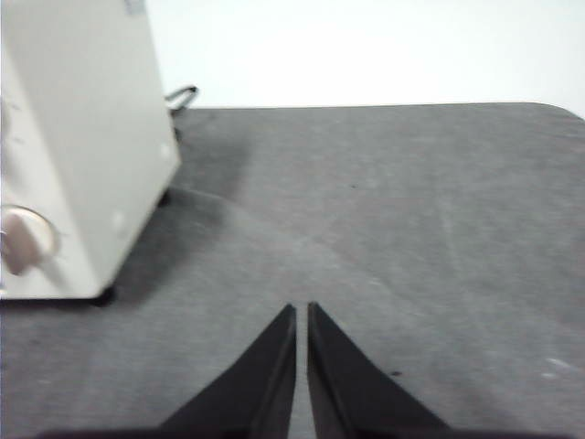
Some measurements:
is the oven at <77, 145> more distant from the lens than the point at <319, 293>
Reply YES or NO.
NO

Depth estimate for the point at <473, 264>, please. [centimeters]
33.4cm

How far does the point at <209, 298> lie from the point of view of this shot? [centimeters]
30.5cm

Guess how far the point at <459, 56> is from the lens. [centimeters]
64.8cm

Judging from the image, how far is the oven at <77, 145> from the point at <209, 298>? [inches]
5.3in

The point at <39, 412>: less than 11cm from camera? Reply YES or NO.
NO

